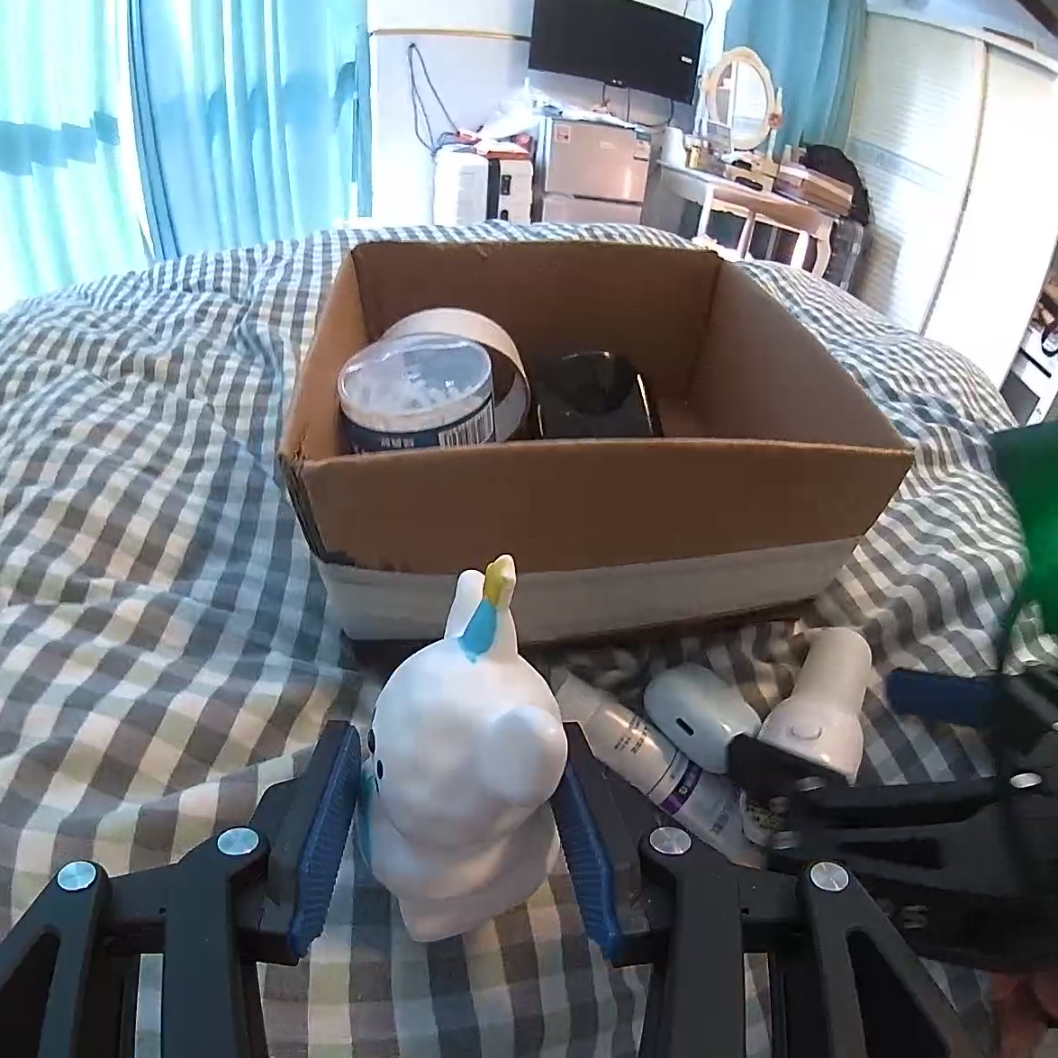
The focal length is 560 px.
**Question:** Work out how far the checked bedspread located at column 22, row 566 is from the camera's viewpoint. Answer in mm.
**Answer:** It's 161 millimeters away.

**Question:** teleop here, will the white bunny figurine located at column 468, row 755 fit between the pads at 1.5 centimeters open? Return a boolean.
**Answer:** False

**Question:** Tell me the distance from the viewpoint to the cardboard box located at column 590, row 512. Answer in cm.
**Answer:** Maybe 15.6 centimeters.

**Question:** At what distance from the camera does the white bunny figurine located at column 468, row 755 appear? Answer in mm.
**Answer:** Depth: 88 millimeters.

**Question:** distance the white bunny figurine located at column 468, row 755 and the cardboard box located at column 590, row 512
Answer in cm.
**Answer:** 9.3 centimeters or so.

